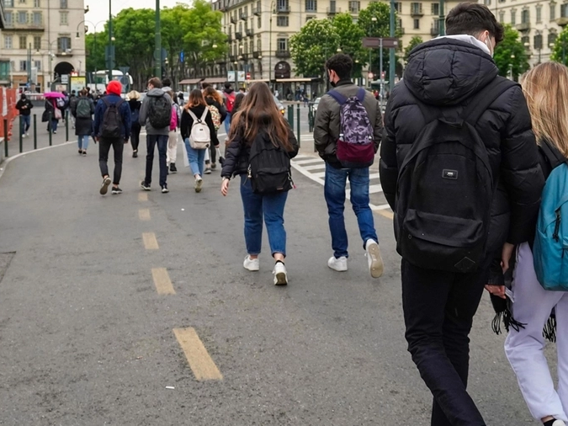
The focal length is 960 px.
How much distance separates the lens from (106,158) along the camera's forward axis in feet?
47.6

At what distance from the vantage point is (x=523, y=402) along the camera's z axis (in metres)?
4.70

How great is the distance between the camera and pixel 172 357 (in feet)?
18.3

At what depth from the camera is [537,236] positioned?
12.1ft

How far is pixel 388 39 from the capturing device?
27.6 metres

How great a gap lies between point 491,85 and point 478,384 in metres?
2.00

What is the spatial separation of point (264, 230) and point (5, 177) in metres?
8.76

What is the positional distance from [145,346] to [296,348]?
3.04 ft

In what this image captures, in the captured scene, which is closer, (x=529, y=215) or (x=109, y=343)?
(x=529, y=215)

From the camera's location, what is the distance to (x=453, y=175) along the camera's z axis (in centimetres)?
350

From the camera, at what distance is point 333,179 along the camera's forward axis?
25.8 ft

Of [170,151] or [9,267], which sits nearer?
[9,267]

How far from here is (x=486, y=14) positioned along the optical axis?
3898 mm

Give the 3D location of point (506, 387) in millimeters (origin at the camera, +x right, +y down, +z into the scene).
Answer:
(1138, 894, 4938)

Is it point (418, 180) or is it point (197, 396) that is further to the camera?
point (197, 396)

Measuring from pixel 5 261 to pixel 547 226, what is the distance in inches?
255

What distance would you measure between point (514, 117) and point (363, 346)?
2.55 meters

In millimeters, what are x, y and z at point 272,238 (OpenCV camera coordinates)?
(-95, 206, 7730)

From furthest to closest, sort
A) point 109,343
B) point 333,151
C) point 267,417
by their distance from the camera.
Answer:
point 333,151 → point 109,343 → point 267,417

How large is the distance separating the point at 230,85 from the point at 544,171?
2062cm

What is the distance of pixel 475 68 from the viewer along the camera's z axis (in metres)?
3.47

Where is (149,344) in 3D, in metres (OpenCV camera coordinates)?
(-0.82, 0.81, 5.89)

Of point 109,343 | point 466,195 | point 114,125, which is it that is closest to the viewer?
point 466,195
